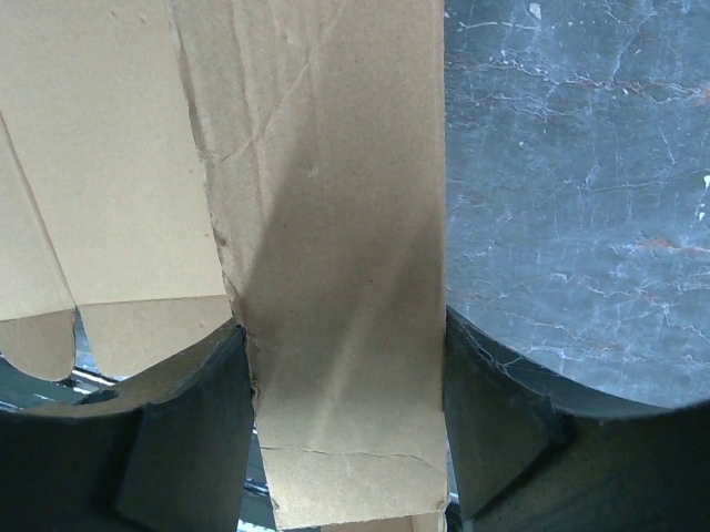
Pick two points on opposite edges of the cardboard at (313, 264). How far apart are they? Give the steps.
True size ≈ 5.7 cm
Endpoints: (222, 265), (442, 263)
Size in pixels = sqrt((442 - 222)^2 + (265 - 263)^2) = 220 px
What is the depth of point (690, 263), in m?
0.306
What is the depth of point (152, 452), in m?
0.066
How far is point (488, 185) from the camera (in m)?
0.287
